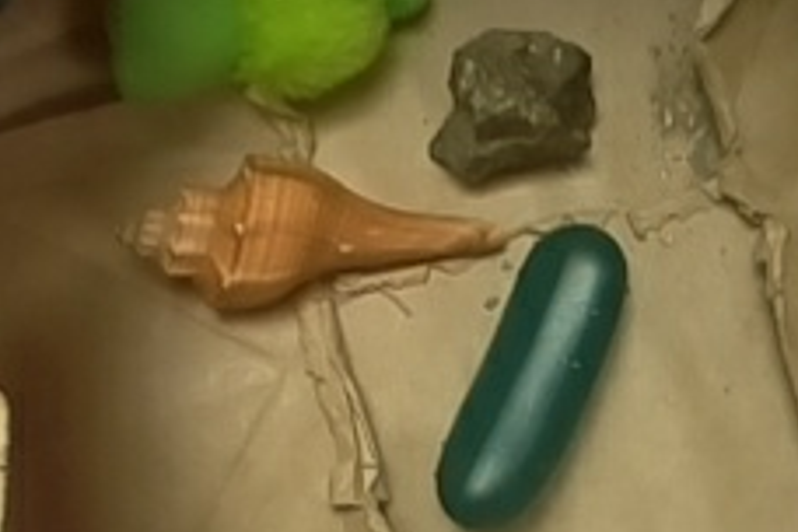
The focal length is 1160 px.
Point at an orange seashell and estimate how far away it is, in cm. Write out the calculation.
Position in the image: (274, 229)
Endpoints: (297, 162), (323, 275)
Size in pixels = sqrt((323 - 297)^2 + (275 - 162)^2) = 116 px
Real size ≈ 2.6 cm
Depth = focal length * real size / size in pixels = 1160 * 2.6 / 116 = 26.0 cm
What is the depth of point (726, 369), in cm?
27.0
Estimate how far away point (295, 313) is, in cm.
27.3
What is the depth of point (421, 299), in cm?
27.6
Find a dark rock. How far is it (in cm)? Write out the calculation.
Position in the image: (523, 99)
Endpoints: (512, 33), (512, 169)
Size in pixels = 169 - 33 = 136 px
Real size ≈ 3.1 cm
Depth = focal length * real size / size in pixels = 1160 * 3.1 / 136 = 26.4 cm
